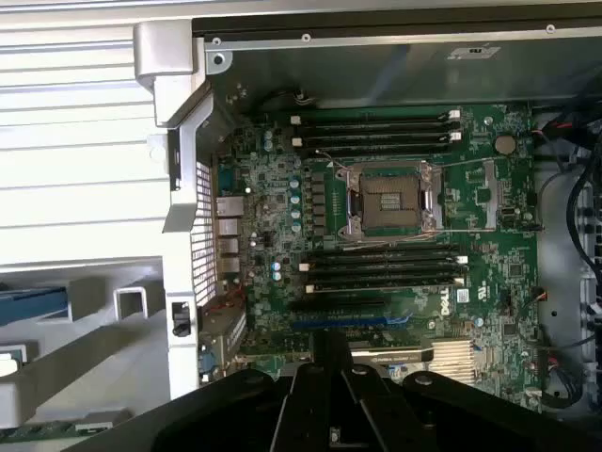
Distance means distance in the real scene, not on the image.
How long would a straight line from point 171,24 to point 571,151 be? 37.5 centimetres.
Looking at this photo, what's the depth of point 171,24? 20.5 centimetres.
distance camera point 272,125 35.5 centimetres.
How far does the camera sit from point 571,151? 36.0 centimetres.
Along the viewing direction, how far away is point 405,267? 34.5 centimetres.
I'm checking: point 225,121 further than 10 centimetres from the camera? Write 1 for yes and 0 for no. 1
